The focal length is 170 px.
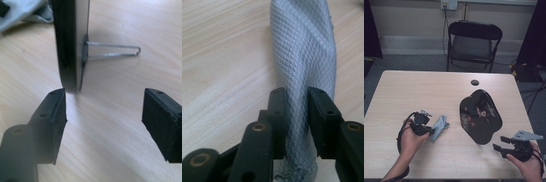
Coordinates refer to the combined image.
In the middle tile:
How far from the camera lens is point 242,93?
5.45 inches

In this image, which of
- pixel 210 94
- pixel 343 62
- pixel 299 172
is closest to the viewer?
pixel 299 172

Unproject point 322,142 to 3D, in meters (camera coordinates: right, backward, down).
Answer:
(0.023, -0.074, 0.023)

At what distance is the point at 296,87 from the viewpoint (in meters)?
0.095

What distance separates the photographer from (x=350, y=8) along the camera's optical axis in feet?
0.571

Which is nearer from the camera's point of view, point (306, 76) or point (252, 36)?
point (306, 76)

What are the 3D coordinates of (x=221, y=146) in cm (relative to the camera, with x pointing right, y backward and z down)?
(-3.9, -12.7, 4.2)

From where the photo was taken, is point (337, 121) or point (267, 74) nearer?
point (337, 121)

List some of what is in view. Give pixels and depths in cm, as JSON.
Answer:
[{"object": "grey cloth", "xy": [306, 49], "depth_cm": 9.9}]

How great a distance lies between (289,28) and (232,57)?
6.6 centimetres

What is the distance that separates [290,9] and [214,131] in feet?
0.336

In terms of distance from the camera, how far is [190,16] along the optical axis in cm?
15.1

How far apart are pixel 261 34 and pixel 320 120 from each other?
0.356 ft

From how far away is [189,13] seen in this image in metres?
0.152

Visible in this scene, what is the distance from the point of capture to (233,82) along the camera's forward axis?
0.140 metres

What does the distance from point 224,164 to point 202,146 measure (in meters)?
0.074

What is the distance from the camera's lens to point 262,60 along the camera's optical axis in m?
0.148

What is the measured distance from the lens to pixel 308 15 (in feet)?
0.342
